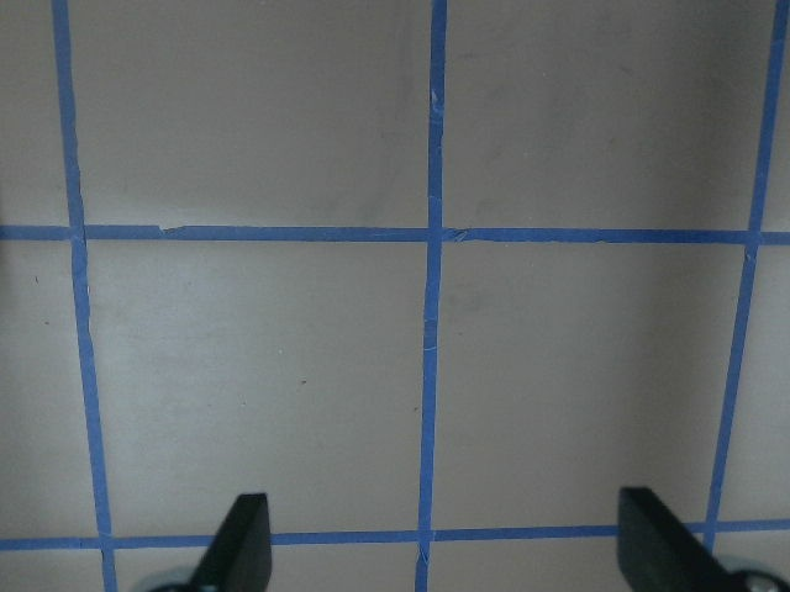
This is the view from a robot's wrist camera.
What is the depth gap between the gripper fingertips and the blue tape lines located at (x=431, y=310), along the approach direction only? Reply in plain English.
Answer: It's 26.8 centimeters.
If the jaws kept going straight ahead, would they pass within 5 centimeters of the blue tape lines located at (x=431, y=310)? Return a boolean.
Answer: true
